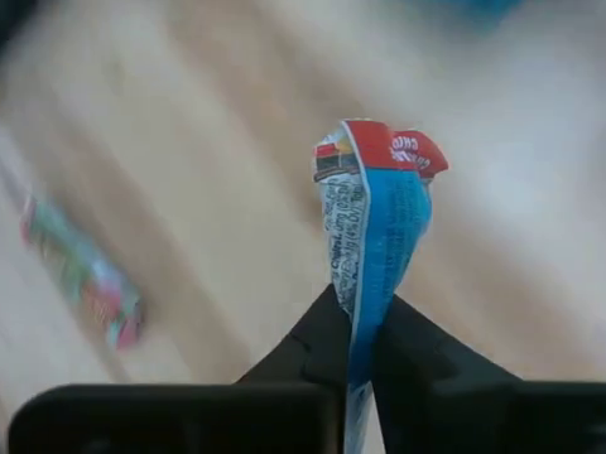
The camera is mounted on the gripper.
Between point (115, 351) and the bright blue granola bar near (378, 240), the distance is eleven inches.
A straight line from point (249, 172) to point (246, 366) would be five inches long.
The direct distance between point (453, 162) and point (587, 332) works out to four inches.
